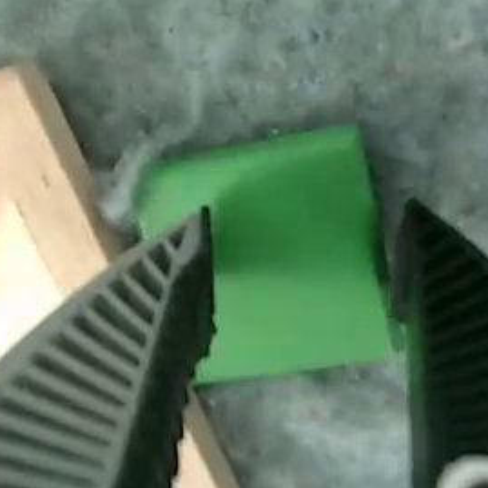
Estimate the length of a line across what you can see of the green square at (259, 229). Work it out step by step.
True size: about 3.6 cm
Edge pixels: (246, 144), (283, 375)
Size in the image = sqrt((283 - 246)^2 + (375 - 144)^2) = 234 px
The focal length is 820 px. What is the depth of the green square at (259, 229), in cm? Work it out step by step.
Depth = focal length * true size / size in the image = 820 * 3.6 / 234 = 12.6 cm
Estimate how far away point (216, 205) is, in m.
0.12
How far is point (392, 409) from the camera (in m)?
0.13
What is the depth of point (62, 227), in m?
0.12
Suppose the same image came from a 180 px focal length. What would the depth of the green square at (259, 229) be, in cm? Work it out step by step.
Depth = focal length * true size / size in the image = 180 * 3.6 / 234 = 2.8 cm
